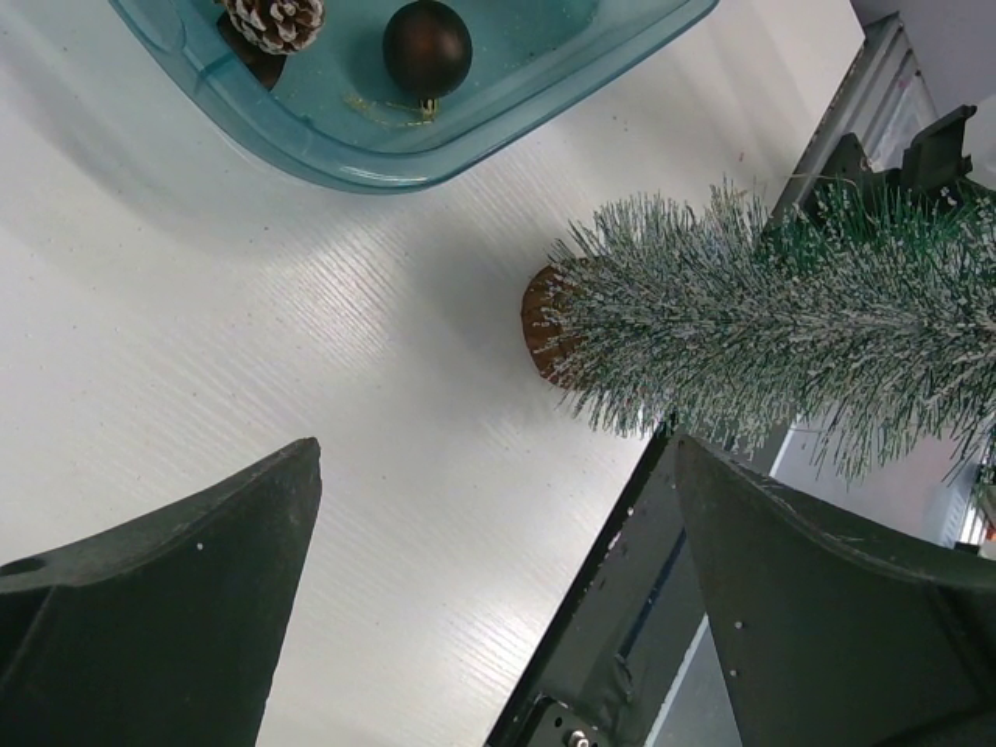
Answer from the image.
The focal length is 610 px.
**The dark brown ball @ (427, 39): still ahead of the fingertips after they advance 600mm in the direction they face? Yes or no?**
no

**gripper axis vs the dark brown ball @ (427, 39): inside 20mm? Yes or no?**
no

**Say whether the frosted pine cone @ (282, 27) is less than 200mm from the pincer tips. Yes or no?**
no

